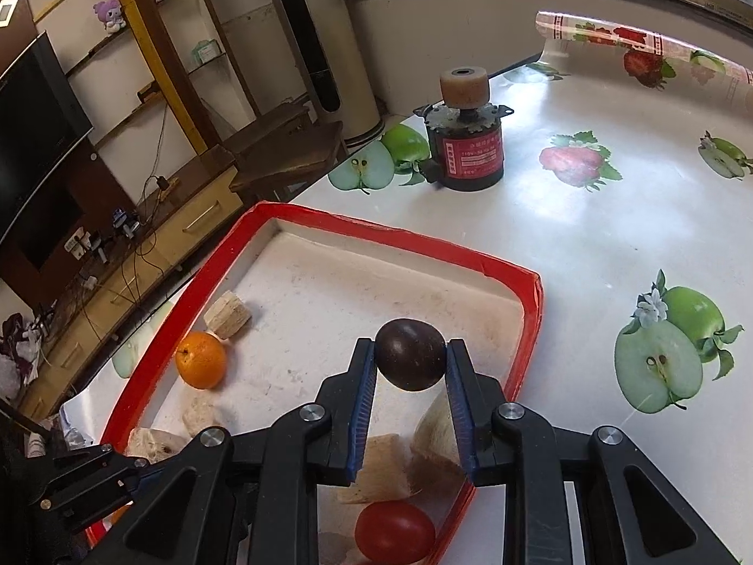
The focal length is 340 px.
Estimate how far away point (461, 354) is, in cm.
11.0
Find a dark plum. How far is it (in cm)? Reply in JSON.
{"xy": [410, 354], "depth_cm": 11.1}
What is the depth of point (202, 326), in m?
0.202
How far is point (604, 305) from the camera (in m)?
0.169
